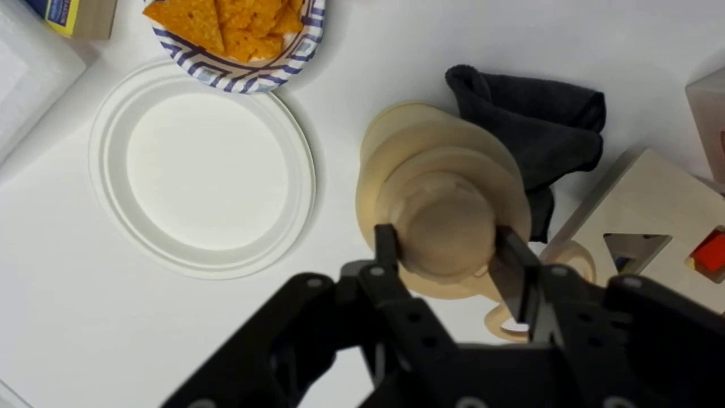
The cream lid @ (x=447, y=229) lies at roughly 6.0 inches from the camera.
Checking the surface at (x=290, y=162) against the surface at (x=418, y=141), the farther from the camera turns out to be the surface at (x=290, y=162).
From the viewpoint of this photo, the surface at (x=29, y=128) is 15.3 inches away.
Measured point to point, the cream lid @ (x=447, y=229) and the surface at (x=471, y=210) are 0.4 inches apart.
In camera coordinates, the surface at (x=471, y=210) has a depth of 6.0 inches.
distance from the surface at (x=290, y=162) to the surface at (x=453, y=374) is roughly 13.8 inches
